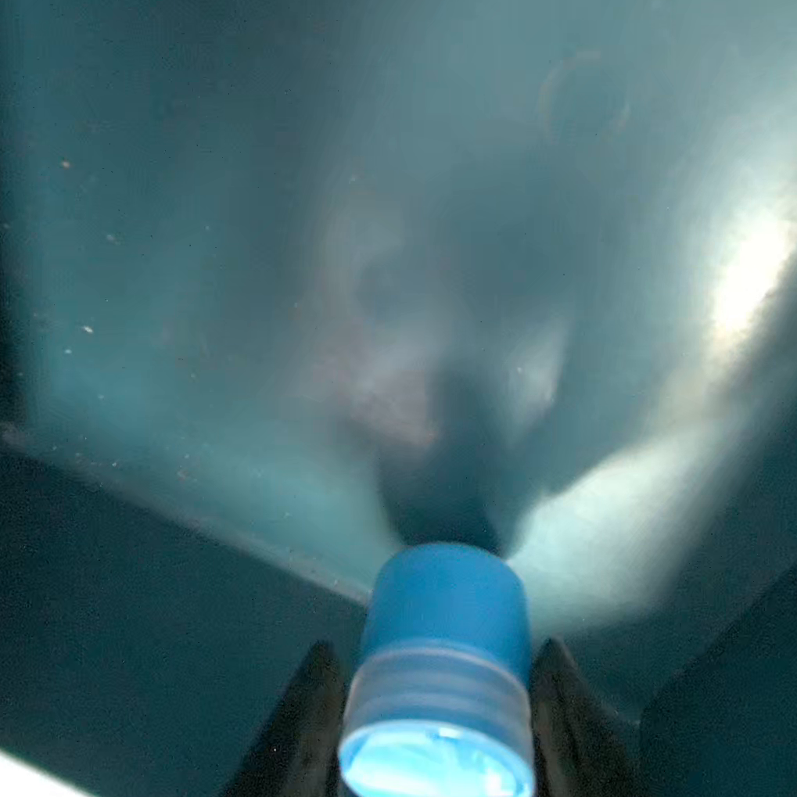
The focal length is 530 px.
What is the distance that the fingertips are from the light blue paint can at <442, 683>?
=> 1.6 centimeters.
